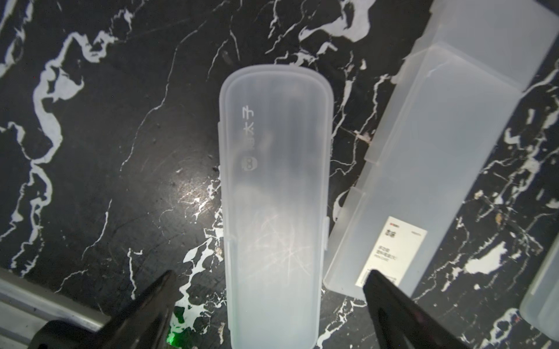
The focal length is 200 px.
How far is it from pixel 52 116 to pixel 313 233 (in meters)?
0.195

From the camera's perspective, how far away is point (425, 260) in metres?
0.144

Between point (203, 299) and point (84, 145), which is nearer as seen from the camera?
point (84, 145)

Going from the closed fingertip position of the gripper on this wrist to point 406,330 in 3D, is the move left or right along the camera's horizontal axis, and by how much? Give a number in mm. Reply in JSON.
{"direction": "right", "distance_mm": 48}

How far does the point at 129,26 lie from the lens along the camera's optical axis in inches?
4.81

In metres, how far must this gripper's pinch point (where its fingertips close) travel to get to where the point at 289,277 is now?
0.061

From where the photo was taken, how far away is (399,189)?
0.133m

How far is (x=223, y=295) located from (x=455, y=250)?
0.208 m

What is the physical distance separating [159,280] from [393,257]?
0.148 m

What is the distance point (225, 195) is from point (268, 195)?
0.104 ft

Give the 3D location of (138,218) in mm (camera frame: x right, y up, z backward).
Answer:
(-101, -34, -147)

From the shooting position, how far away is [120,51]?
125mm

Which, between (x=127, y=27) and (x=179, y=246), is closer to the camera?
(x=127, y=27)

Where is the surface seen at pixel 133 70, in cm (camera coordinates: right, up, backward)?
(-9.1, 6.1, -12.7)

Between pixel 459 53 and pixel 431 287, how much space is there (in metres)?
0.183

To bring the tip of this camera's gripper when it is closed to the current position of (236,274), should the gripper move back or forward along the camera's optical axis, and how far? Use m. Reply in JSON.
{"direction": "forward", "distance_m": 0.046}

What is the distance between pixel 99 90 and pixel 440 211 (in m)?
0.245

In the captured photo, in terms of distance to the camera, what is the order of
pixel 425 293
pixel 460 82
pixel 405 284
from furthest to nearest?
pixel 425 293 → pixel 405 284 → pixel 460 82

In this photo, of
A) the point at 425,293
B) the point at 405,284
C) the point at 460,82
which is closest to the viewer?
the point at 460,82

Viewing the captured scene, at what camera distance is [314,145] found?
0.145 metres

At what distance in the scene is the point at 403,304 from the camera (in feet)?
0.236

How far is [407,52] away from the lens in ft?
0.453

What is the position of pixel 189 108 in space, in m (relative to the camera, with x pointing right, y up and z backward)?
(-0.057, 0.040, -0.134)

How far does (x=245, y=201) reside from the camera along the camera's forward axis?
13.5 cm

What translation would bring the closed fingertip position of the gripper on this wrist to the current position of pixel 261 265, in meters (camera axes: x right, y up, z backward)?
(-0.009, -0.015, -0.047)

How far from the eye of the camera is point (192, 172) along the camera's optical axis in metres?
0.143
